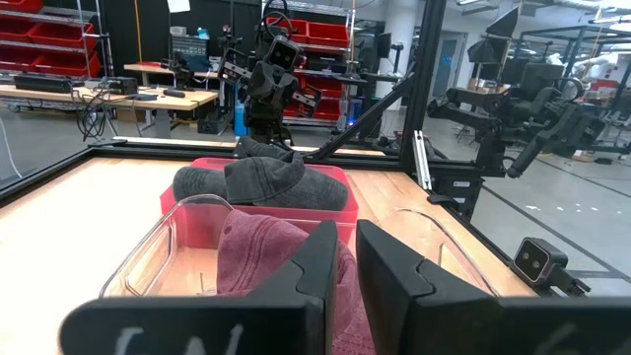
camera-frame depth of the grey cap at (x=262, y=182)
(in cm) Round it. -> approx. 42 centimetres
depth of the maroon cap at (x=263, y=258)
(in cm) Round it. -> approx. 27 centimetres
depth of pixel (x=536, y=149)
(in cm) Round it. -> approx. 69 centimetres
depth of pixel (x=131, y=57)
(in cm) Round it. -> approx. 352 centimetres
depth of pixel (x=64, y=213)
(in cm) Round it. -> approx. 47 centimetres
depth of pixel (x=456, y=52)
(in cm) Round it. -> approx. 407 centimetres
